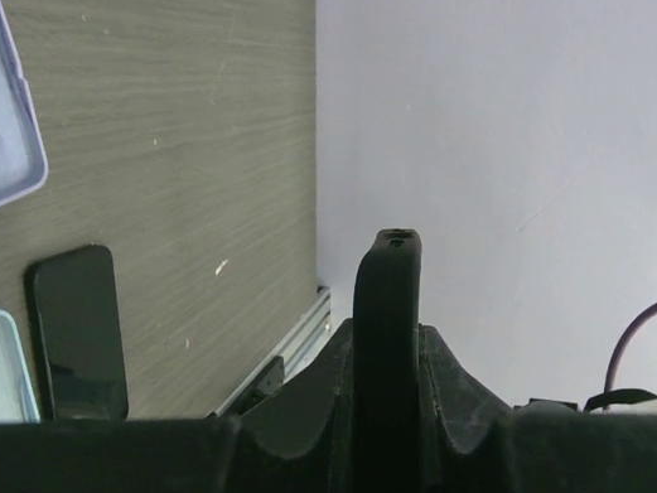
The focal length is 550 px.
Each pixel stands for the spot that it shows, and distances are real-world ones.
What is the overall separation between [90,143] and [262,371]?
0.397 m

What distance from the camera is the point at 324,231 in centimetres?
88.7

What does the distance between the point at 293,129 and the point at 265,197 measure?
0.388 ft

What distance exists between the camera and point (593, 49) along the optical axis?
2.261ft

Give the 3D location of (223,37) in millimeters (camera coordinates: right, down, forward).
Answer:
(-100, -205, 551)

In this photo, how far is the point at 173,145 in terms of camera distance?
1.618 ft

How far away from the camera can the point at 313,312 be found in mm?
875

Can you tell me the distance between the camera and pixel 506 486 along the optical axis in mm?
34

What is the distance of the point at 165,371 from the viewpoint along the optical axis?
0.514m

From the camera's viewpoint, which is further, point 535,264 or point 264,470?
point 535,264

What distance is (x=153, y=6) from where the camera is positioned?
450 mm

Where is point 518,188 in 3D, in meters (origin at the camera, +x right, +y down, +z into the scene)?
(0.280, -0.085, 0.773)

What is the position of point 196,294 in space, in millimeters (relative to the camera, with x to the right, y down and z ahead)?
(-127, 47, 550)

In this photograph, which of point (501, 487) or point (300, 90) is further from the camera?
point (300, 90)

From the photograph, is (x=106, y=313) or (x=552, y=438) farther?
(x=106, y=313)

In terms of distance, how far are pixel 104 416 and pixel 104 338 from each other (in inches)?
2.37

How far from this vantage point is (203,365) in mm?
576

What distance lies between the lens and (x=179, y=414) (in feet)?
1.775

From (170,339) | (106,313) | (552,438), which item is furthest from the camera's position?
(170,339)

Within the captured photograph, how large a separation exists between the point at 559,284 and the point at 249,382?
1.558 ft

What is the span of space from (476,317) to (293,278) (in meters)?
0.301

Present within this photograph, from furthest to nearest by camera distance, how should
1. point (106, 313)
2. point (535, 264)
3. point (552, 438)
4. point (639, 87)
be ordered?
1. point (535, 264)
2. point (639, 87)
3. point (106, 313)
4. point (552, 438)

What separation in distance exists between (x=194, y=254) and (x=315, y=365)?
0.456 meters
